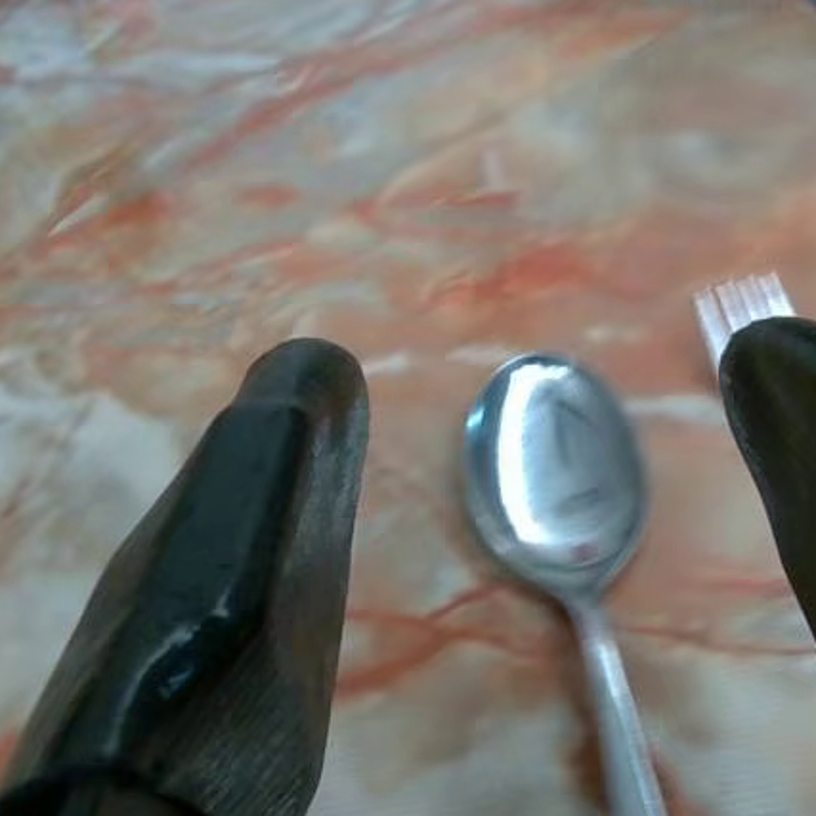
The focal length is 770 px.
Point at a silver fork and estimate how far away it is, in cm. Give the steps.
Pixel: (732, 304)
Edges: (704, 334), (791, 305)
Span in the image = √((791 − 704)² + (334 − 305)²) = 92 px
Actual span ≈ 2.6 cm
Distance from the camera = focal length × actual span / span in the image = 770 × 2.6 / 92 = 21.8 cm
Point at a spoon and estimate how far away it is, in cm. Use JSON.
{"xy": [555, 476], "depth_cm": 16.7}
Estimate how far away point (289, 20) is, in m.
0.462
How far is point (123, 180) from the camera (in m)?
0.340
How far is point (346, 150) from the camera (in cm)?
32.6
